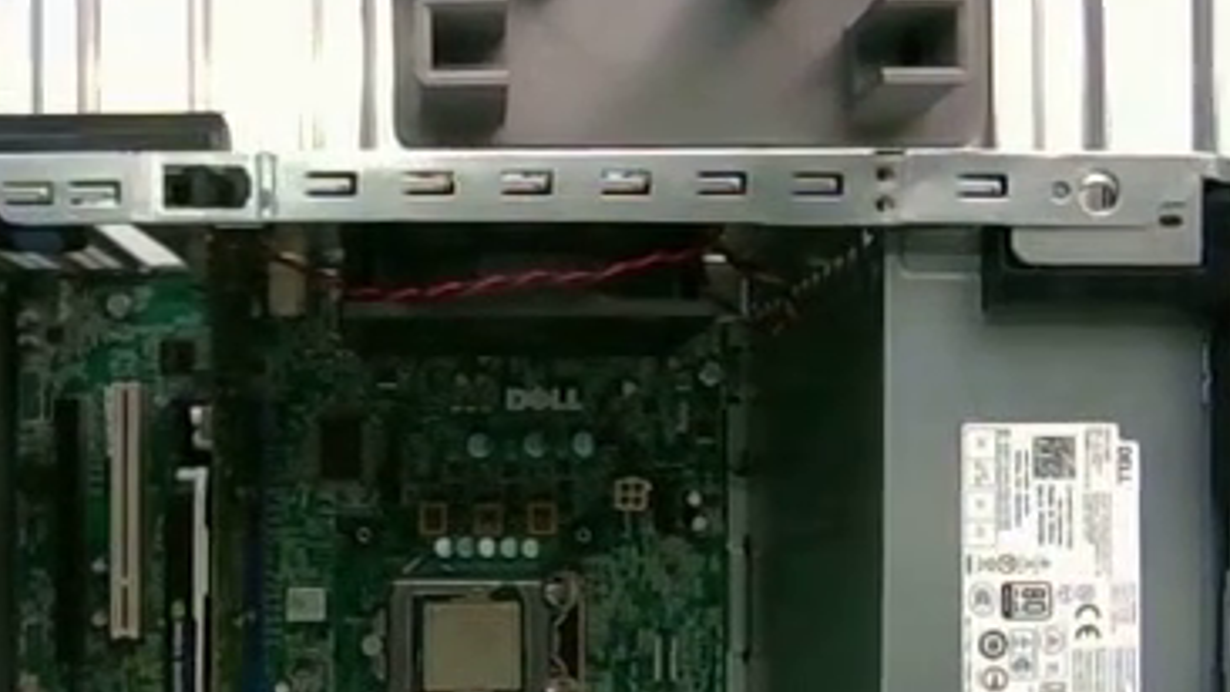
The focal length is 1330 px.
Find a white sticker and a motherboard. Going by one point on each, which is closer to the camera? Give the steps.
White sticker: pixel (1050, 559), depth ≈ 31.3 cm
Motherboard: pixel (304, 542), depth ≈ 45.4 cm
Compare the depths: 31.3 < 45.4
Closer: white sticker
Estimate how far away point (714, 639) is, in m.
0.454
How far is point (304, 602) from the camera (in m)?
0.452
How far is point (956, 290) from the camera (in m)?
0.313
